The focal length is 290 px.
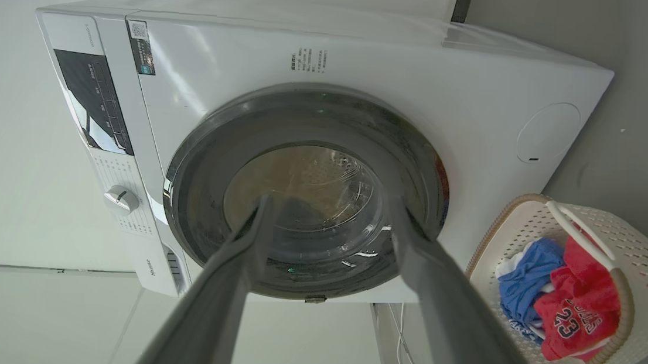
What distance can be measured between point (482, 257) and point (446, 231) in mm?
82

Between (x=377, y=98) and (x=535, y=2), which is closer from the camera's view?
(x=377, y=98)

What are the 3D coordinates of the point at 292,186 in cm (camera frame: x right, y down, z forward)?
(-6.0, 0.9, 55.2)

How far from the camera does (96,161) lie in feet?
1.60

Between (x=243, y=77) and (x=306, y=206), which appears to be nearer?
(x=243, y=77)

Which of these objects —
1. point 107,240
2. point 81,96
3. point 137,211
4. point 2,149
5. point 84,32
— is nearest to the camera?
point 84,32

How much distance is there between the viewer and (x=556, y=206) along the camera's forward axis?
1.253 ft

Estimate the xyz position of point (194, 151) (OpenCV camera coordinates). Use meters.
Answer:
(-0.181, -0.043, 0.405)

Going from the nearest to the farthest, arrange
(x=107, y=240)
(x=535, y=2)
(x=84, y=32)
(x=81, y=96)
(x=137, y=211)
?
(x=84, y=32) < (x=81, y=96) < (x=137, y=211) < (x=535, y=2) < (x=107, y=240)

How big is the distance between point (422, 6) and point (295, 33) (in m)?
0.72

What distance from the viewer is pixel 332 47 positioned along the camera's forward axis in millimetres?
377

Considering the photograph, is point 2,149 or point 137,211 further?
point 2,149

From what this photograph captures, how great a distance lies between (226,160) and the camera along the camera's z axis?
438mm

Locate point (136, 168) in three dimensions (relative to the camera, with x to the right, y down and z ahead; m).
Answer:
(-0.313, -0.023, 0.480)

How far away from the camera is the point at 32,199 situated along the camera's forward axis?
1.24 m

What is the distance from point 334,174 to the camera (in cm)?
54.6

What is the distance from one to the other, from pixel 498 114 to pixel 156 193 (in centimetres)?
58.4

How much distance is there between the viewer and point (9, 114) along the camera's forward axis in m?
1.01

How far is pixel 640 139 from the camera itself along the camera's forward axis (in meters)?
0.41

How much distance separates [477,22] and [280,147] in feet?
2.52

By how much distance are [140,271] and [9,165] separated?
1.02 m

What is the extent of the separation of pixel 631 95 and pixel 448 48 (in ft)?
1.02

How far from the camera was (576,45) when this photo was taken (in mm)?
517
